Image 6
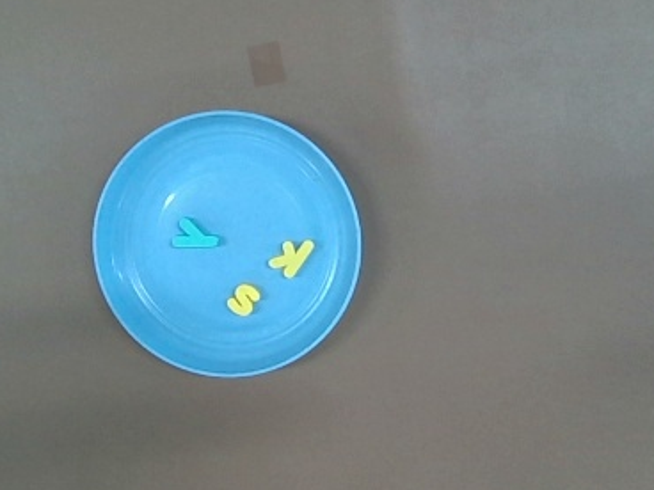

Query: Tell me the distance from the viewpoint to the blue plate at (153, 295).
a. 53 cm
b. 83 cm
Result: a
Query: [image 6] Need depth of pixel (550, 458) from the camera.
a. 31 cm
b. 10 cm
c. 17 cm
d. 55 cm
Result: d
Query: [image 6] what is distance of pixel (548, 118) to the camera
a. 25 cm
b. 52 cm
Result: b
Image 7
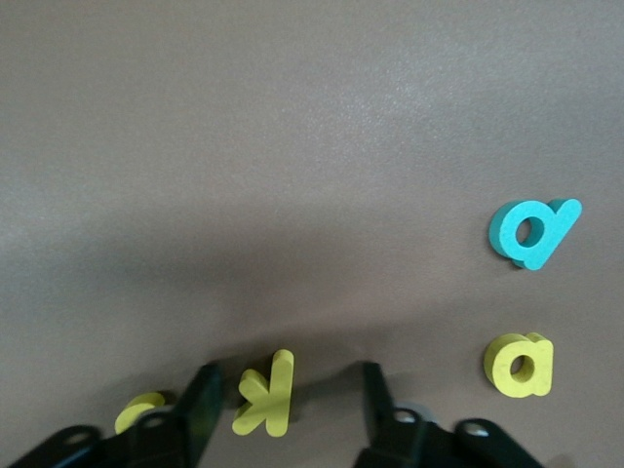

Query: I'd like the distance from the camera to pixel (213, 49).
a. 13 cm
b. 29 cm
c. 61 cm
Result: a
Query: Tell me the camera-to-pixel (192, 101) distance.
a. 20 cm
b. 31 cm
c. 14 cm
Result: c
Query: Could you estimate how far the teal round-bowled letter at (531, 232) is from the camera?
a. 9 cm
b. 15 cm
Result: b
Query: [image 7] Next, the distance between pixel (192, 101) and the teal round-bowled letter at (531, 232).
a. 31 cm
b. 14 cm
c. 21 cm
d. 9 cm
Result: b
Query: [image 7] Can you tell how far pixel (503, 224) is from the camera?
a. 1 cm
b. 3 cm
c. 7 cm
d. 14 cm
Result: d
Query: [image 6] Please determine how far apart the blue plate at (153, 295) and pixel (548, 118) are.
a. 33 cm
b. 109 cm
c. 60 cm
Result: a
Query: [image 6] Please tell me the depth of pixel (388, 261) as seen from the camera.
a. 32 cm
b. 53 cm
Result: b
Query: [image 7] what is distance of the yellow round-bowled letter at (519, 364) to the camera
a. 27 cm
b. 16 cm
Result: b
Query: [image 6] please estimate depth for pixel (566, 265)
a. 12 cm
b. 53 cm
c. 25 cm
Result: b
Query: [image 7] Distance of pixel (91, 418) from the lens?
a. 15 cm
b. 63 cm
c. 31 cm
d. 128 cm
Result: a
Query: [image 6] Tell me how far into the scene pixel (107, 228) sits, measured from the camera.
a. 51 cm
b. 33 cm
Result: a
